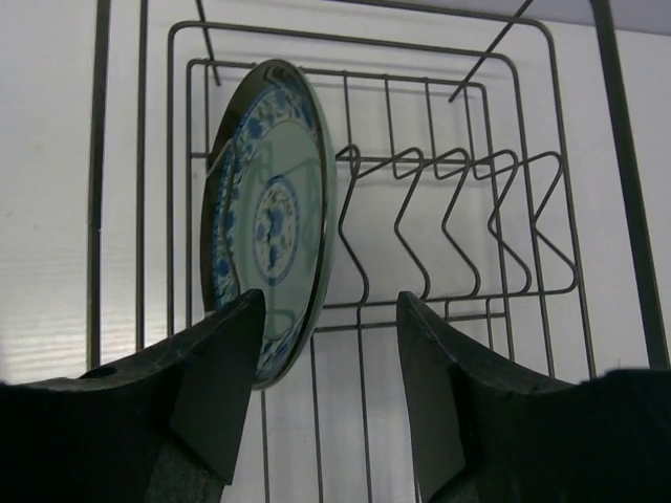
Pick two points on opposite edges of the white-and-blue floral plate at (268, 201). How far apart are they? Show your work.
True size ≈ 13.6 cm
Opposite edges: (262, 387), (274, 60)
Size in the image = sqrt((274 - 262)^2 + (387 - 60)^2) = 327 px
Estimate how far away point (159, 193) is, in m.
0.254
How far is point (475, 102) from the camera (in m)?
0.324
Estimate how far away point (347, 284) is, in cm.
27.4
